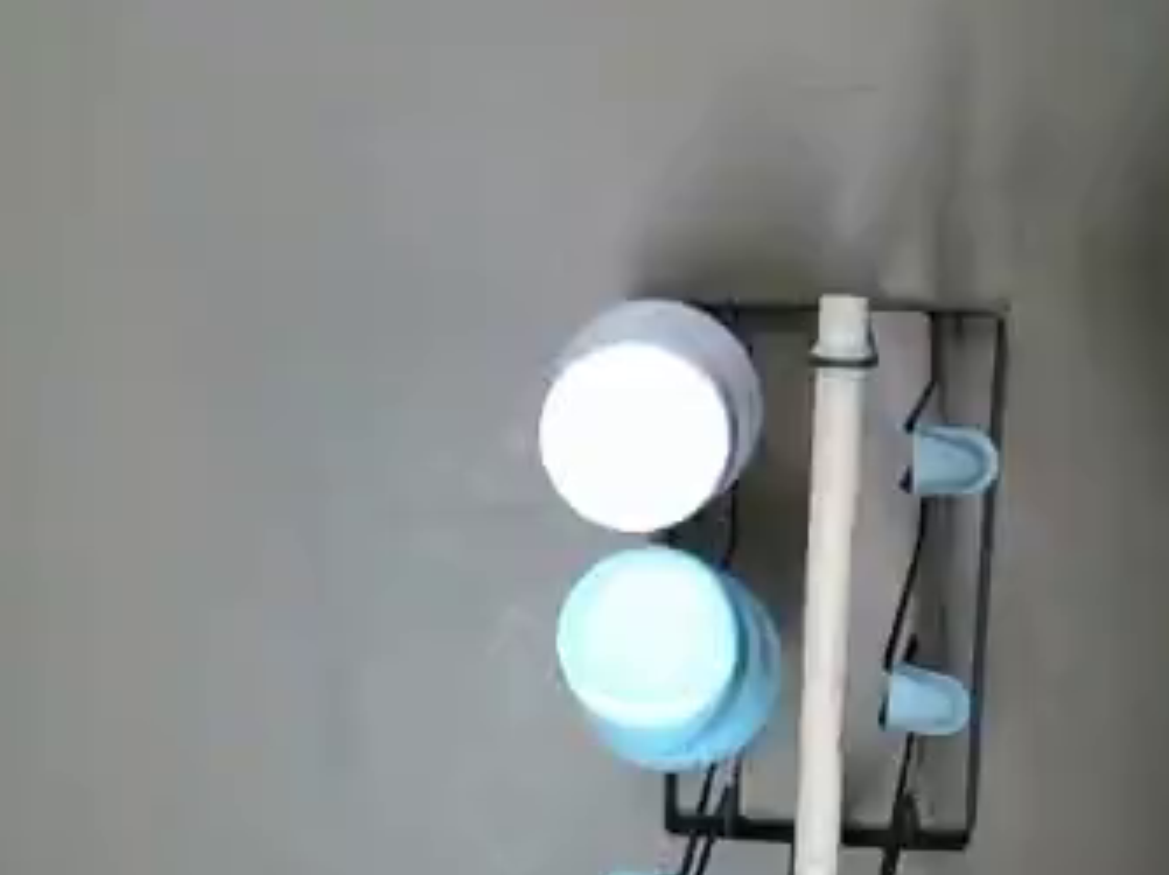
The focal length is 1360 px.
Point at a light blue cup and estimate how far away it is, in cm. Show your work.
Pixel: (666, 649)
Edges: (597, 729), (741, 585)
Size in the image = sqrt((741 - 597)**2 + (729 - 585)**2) = 204 px
Real size ~ 6.3 cm
Depth = focal length * real size / size in the image = 1360 * 6.3 / 204 = 42.0 cm
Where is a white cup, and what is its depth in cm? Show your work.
Pixel: (652, 421)
Edges: (573, 340), (724, 491)
Size in the image = sqrt((724 - 573)**2 + (491 - 340)**2) = 214 px
Real size ~ 6.5 cm
Depth = focal length * real size / size in the image = 1360 * 6.5 / 214 = 41.3 cm
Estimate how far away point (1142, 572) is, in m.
0.564
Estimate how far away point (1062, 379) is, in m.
0.552
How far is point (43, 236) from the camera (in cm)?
57.1
